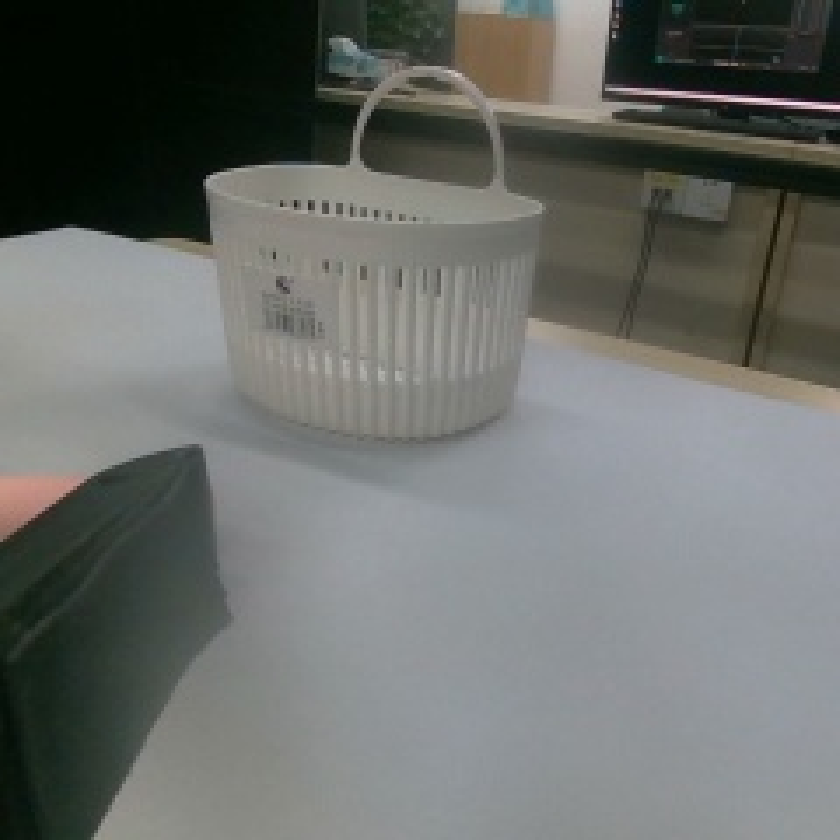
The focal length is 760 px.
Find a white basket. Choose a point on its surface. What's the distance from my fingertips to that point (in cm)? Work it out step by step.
Where the fingertips would meet: at (577, 462), depth ≈ 11.2 cm
White basket: at (376, 264), depth ≈ 30.4 cm
Ahead = object depth - fingertip depth = 30.4 - 11.2 = 19.2 cm
Right of the fingertips ≈ -6.5 cm
Down from the fingertips ≈ -6.8 cm
Total distance = sqrt(ahead^2 + right^2 + down^2) = sqrt(19.2^2 + (-6.5)^2 + (-6.8)^2) = 21.4 cm
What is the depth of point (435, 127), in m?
1.521
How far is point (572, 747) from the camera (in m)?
0.199
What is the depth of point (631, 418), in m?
0.386
